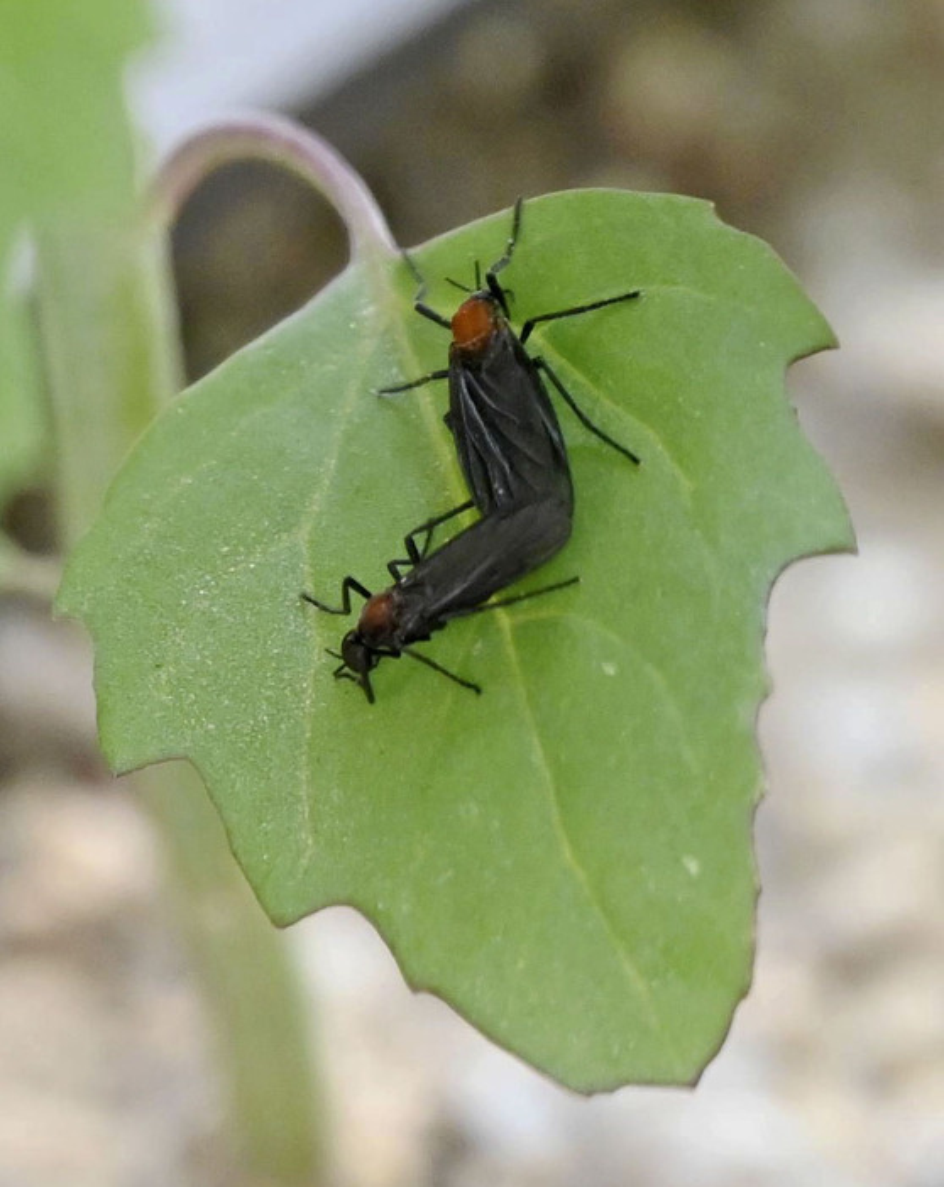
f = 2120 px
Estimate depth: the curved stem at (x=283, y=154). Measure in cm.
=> 6.2 centimeters.
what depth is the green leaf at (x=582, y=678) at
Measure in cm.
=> 5.3 centimeters.
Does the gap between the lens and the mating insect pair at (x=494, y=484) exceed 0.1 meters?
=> No.
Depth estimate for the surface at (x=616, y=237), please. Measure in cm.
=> 5.4 centimeters.
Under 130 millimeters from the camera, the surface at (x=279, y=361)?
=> Yes.
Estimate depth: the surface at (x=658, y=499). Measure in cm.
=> 5.3 centimeters.
